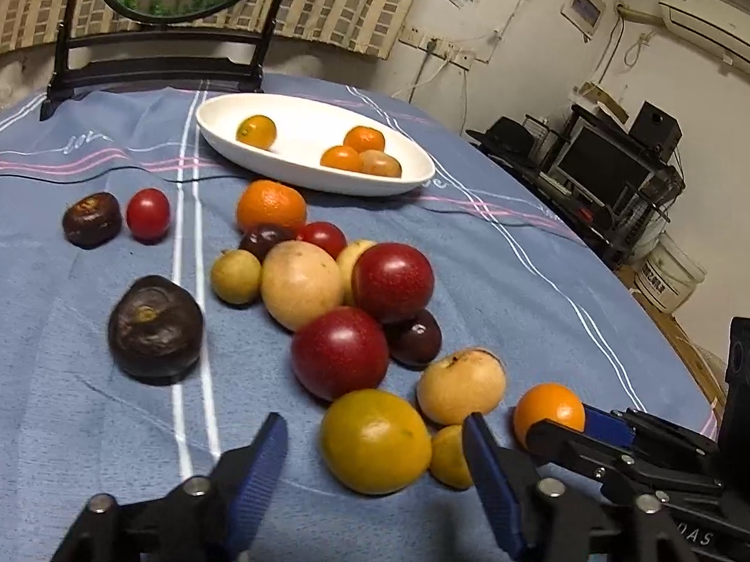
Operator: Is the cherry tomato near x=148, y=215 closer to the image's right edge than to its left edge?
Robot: no
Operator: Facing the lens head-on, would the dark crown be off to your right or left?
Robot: right
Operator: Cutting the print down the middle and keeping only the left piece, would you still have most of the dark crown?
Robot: yes
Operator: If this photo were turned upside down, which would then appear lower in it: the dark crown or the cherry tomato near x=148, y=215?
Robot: the cherry tomato
